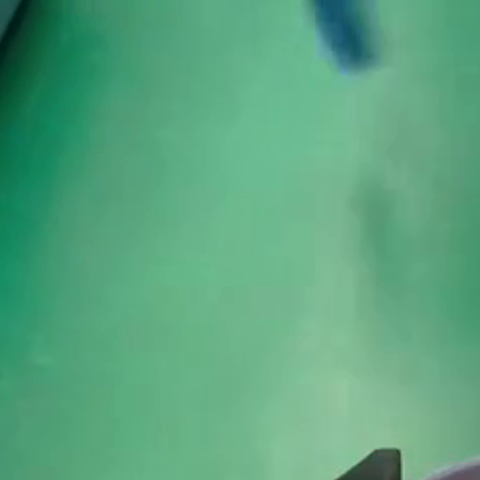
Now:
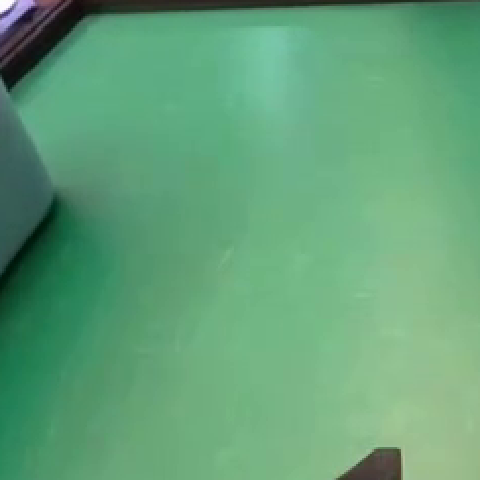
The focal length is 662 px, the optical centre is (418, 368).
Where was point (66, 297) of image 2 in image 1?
[71, 88]
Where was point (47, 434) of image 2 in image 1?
[80, 229]
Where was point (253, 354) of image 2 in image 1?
[286, 155]
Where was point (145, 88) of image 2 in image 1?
out of view
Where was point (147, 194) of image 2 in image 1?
out of view
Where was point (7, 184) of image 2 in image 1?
out of view
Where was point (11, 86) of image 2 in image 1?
out of view
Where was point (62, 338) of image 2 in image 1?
[76, 132]
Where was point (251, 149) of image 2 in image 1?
out of view
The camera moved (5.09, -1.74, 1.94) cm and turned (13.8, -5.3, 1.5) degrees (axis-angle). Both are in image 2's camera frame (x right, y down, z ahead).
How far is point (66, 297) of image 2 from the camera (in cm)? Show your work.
In image 1: (71, 88)
Lens distortion: small
Corrected for the turn = (71, 88) rotated by (-13.8, 5.3, -1.5) degrees = (161, 276)
Disparity in x = 161 - 66 = 95 px
Pixels from centre = 161 - 418 = -257 px
Depth = (focal length * move right - pixels from centre * move ahead) / disparity = (662 * 5.09 - (-257) * 1.94) / 95 = (3369.58 - (-498.58)) / 95 = 3868.16 / 95 = 40.7 cm
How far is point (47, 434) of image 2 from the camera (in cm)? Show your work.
In image 1: (80, 229)
Lens distortion: small
Corrected for the turn = (80, 229) rotated by (-13.8, 5.3, -1.5) degrees = (158, 400)
Disparity in x = 158 - 47 = 111 px
Pixels from centre = 158 - 418 = -260 px
Depth = (focal length * move right - pixels from centre * move ahead) / disparity = (662 * 5.09 - (-260) * 1.94) / 111 = (3369.58 - (-504.4)) / 111 = 3873.98 / 111 = 34.9 cm
